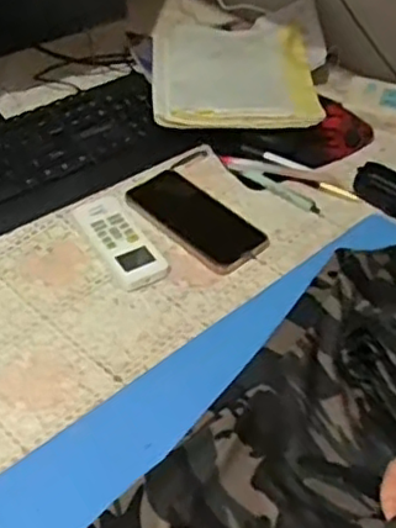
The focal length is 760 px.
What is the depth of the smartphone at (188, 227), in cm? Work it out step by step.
Opposite edges: (143, 182), (250, 259)
Actual size across the view ≈ 14.9 cm
Size in pixels = √((250 - 143)² + (259 - 182)²) = 132 px
Distance from the camera = focal length · actual size / size in pixels = 760 · 14.9 / 132 = 85.8 cm
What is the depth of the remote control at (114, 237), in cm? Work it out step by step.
Opposite edges: (89, 201), (152, 283)
Actual size across the view ≈ 11.2 cm
Size in pixels = √((152 - 89)² + (283 - 201)²) = 103 px
Distance from the camera = focal length · actual size / size in pixels = 760 · 11.2 / 103 = 82.6 cm
